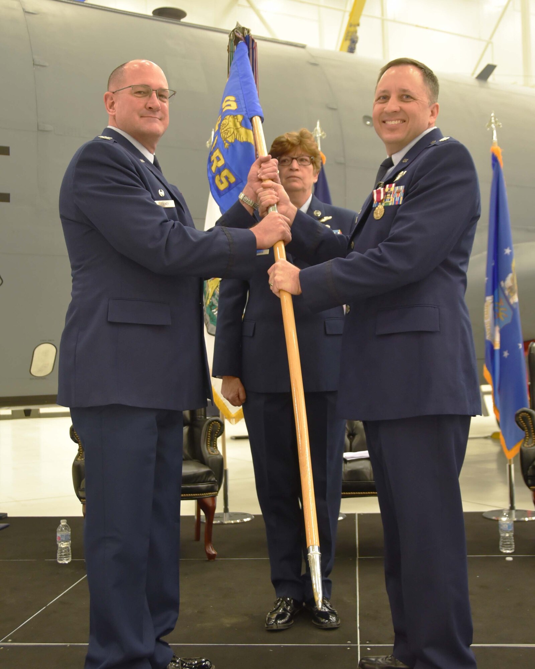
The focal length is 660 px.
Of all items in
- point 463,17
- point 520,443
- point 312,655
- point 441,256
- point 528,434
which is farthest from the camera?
point 463,17

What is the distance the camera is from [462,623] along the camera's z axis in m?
1.66

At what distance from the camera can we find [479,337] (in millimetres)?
5133

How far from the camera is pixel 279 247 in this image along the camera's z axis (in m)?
2.04

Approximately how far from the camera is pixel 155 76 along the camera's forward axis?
1868 millimetres

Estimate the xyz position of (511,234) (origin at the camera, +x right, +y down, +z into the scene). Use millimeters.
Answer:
(1829, -745, 4934)

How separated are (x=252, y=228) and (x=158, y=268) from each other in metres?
0.37

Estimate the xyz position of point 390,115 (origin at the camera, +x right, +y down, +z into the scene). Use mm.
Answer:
(339, -604, 1822)

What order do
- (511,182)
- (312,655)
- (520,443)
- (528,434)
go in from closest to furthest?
(312,655), (528,434), (520,443), (511,182)

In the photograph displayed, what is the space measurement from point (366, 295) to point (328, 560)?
3.47 feet

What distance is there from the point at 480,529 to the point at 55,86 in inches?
137

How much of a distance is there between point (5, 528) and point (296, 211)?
9.17 ft

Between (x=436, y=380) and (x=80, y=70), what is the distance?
10.5 ft

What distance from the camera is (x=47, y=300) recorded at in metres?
3.86

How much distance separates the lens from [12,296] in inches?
149

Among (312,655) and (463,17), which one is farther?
(463,17)

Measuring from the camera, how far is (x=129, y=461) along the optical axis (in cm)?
172

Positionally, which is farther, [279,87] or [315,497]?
[279,87]

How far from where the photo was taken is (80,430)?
178cm

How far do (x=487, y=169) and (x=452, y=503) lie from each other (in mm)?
4398

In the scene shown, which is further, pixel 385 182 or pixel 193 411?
pixel 193 411

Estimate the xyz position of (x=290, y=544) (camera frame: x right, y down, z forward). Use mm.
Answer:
(79, 730, 2295)

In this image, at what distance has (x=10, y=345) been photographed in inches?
150
